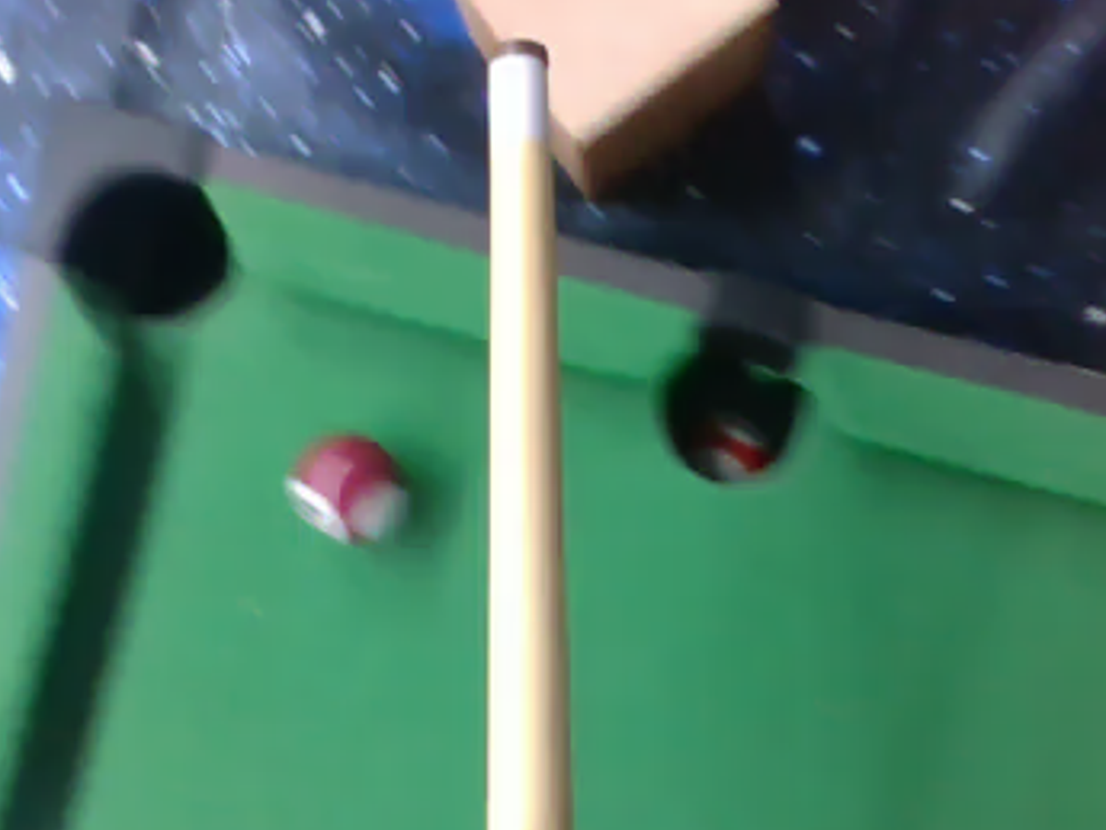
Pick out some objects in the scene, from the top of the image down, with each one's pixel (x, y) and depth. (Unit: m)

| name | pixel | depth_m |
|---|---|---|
| red and white ball | [732, 450] | 0.363 |
| red and white ball | [347, 488] | 0.326 |

